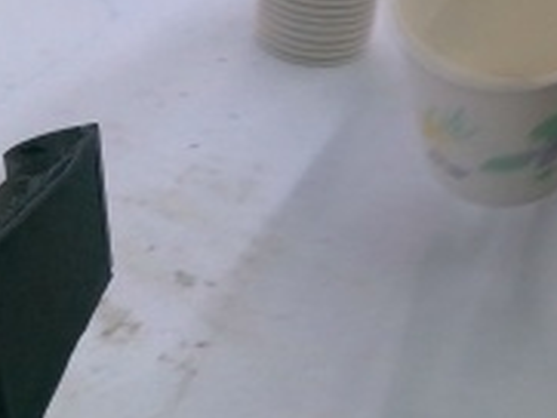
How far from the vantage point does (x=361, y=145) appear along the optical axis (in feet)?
1.083

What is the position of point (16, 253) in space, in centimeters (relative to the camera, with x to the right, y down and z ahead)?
(-2.9, 0.5, 7.5)

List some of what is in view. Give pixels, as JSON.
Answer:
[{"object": "held cup", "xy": [530, 53]}]

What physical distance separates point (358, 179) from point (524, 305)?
0.302 feet

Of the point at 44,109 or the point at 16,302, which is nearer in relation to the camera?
the point at 16,302

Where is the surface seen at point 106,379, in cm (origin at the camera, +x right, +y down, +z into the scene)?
(-5.6, 5.5, 22.3)

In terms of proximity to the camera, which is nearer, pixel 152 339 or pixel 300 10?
pixel 152 339

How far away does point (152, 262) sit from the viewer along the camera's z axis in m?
0.262

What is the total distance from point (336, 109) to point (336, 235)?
96 mm

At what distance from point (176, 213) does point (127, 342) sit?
0.066 m

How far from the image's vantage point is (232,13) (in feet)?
1.399

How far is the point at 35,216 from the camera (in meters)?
0.079

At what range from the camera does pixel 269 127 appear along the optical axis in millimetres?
335

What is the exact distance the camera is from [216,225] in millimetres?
280

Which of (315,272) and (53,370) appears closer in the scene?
(53,370)

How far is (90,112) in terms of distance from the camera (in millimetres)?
333

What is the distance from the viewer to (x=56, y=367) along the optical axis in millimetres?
87

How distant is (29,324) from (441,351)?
189mm
